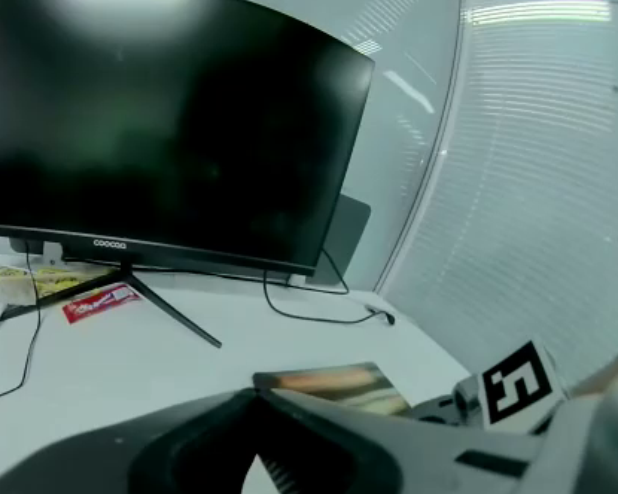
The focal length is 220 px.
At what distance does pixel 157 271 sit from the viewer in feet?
1.308

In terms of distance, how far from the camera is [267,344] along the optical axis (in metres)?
0.332

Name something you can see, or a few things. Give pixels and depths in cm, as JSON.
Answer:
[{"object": "red packet", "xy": [102, 298], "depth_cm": 23.9}, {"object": "curved black monitor", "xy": [142, 125], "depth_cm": 20.8}]

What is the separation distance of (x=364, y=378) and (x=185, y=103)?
467mm

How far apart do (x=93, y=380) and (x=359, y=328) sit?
50.2 cm

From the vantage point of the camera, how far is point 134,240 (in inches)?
9.33

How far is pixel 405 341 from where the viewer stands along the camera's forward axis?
1.715 feet

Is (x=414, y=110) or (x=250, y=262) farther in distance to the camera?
(x=414, y=110)

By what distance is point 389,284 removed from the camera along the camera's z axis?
2.627 ft

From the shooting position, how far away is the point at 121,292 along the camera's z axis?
0.268 meters

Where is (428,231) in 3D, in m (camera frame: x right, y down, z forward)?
(0.386, -0.056, 0.731)

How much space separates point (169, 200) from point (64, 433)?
28.5 cm

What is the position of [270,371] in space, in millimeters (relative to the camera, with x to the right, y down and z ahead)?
(-47, 172, 278)

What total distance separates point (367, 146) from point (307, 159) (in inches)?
13.51

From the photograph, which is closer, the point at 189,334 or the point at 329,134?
the point at 189,334

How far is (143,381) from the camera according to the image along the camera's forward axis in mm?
175

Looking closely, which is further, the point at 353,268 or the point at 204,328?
the point at 353,268

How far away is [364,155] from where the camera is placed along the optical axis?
599 mm
